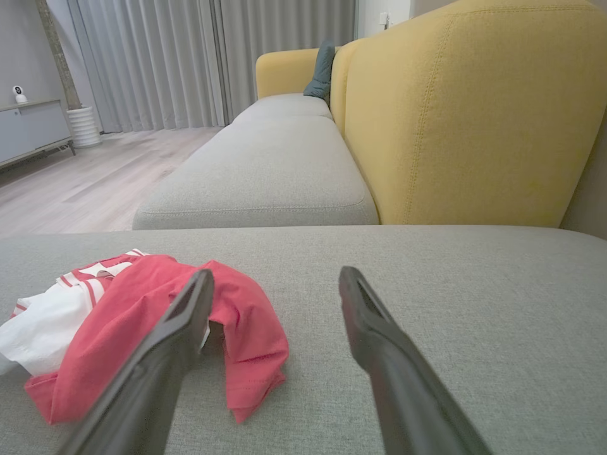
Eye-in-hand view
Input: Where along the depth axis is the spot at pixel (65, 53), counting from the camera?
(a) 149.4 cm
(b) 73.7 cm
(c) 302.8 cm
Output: c
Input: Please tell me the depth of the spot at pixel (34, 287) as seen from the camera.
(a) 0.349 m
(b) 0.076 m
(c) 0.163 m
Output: a
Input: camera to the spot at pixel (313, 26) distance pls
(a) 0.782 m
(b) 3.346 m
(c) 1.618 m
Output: b
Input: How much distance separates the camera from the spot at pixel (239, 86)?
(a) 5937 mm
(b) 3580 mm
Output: b
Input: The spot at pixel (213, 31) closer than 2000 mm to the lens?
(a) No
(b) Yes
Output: a
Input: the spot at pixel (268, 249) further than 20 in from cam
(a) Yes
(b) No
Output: b
